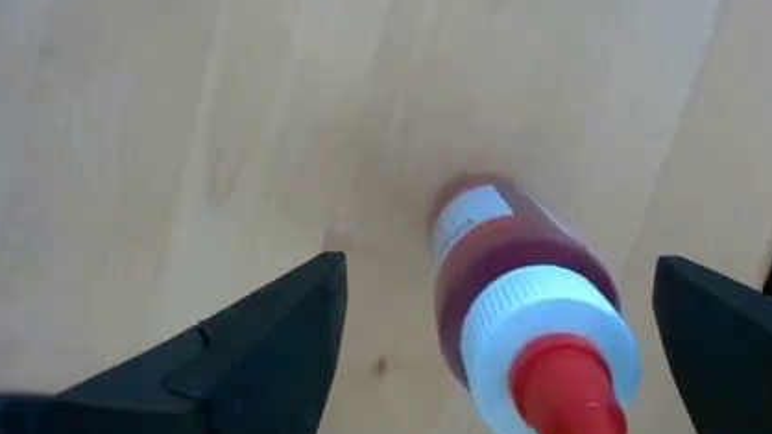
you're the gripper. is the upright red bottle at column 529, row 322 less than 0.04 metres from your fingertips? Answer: Yes.
